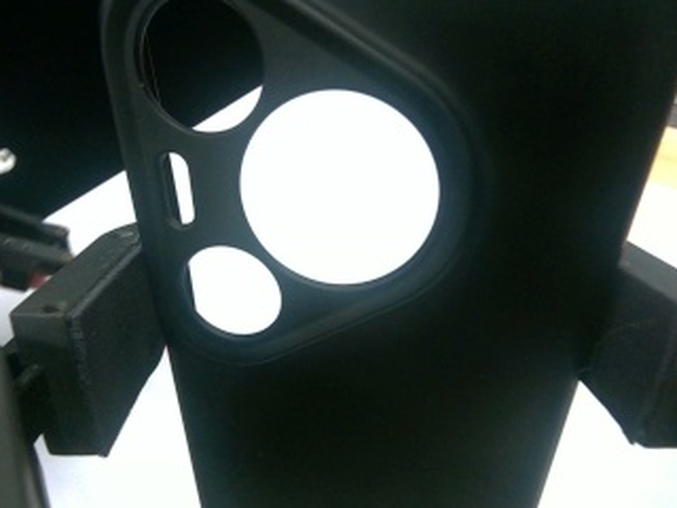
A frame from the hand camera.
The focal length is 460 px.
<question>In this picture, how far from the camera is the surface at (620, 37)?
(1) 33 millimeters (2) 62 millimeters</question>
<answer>2</answer>
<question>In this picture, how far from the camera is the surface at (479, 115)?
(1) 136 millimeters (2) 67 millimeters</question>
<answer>2</answer>
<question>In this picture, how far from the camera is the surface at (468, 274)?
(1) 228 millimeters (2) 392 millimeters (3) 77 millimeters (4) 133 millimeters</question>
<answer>3</answer>
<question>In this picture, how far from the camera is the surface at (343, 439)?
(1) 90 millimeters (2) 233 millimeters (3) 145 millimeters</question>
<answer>1</answer>
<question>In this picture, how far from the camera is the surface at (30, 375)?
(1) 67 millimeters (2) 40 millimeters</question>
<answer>1</answer>
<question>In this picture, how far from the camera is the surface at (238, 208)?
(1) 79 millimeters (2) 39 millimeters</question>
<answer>1</answer>
